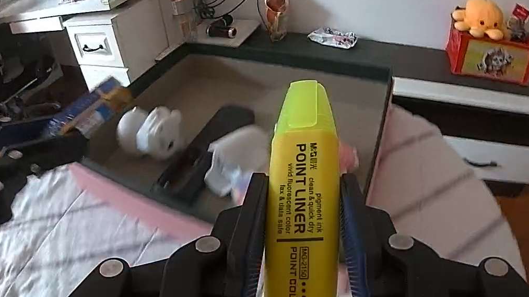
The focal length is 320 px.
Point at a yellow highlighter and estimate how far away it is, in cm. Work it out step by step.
Location: (302, 206)
Endpoints: (267, 206), (339, 209)
Apparent size = √((339 - 267)² + (209 - 206)²) = 72 px
Actual size ≈ 2.4 cm
Distance = focal length · actual size / apparent size = 320 · 2.4 / 72 = 10.7 cm
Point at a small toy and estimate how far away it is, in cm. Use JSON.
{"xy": [482, 18], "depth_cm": 93.6}
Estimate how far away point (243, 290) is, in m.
0.07
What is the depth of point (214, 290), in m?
0.07
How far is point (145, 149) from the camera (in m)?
0.28
